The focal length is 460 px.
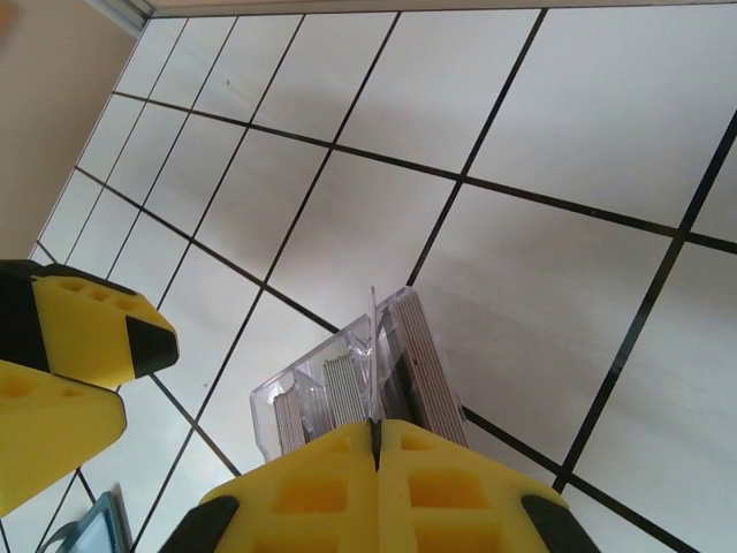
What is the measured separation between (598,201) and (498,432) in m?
0.11

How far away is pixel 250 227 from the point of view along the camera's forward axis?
0.32m

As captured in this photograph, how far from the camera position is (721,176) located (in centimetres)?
16.8

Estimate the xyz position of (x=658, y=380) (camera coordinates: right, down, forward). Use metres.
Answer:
(0.104, 0.036, 0.161)

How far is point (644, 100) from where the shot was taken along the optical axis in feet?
0.63

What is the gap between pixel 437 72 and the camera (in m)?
0.26

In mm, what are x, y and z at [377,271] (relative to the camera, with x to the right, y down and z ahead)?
(5, -5, 246)

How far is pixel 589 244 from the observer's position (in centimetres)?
18.8

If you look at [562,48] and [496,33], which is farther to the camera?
[496,33]

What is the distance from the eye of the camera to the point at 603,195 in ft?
0.62

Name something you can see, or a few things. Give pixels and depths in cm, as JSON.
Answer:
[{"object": "card holder", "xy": [101, 524], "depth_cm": 30.3}]

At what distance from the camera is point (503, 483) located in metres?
0.07

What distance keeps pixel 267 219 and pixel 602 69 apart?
0.693 feet

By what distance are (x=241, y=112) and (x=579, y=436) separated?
0.33 metres

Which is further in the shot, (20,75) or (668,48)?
(20,75)

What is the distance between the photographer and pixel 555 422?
17.6cm

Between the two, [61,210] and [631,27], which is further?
[61,210]

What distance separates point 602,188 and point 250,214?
225 mm
